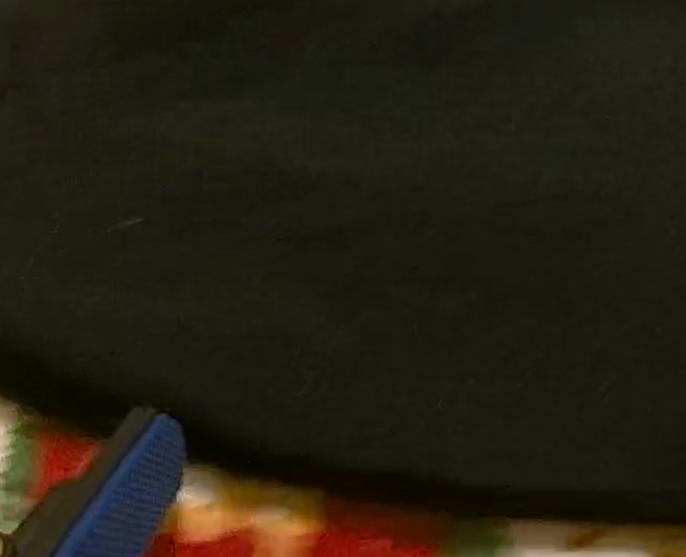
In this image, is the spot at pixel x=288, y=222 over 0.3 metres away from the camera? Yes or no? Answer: No.
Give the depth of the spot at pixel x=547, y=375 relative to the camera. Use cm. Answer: Roughly 12 centimetres.
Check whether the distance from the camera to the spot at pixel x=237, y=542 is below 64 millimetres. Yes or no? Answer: No.
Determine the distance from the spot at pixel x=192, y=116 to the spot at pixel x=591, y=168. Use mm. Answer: Roughly 104 millimetres.
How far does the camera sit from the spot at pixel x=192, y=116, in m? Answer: Roughly 0.17 metres.
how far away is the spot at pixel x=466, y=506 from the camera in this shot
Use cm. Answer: Roughly 11 centimetres.
